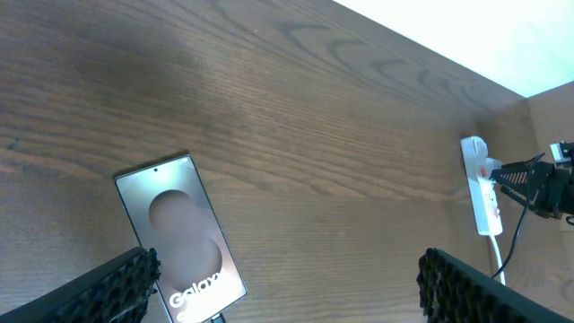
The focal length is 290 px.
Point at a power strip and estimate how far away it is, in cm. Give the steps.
Position in the image: (481, 165)
Edges: (478, 137), (496, 234)
Span in pixels = √((496 − 478)² + (234 − 137)²) = 99 px
True span ≈ 20.2 cm
Depth = focal length × true span / span in pixels = 290 × 20.2 / 99 = 59.2 cm
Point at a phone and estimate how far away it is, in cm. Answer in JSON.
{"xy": [166, 202], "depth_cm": 28.9}
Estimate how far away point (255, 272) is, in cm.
32.9
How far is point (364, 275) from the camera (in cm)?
41.0
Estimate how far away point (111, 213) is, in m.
0.27
